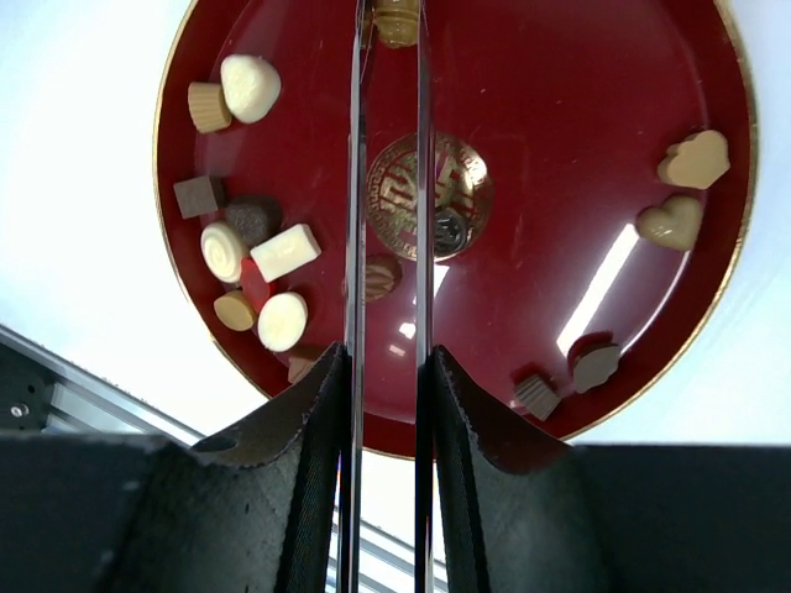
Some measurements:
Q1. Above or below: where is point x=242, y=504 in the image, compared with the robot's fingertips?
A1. below

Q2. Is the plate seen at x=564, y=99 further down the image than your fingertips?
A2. no

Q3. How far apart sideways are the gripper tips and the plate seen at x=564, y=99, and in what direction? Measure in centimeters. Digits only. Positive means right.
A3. 8.4

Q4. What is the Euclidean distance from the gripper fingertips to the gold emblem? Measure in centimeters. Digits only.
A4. 13.8

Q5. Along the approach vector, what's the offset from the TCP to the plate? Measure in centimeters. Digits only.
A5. 14.5

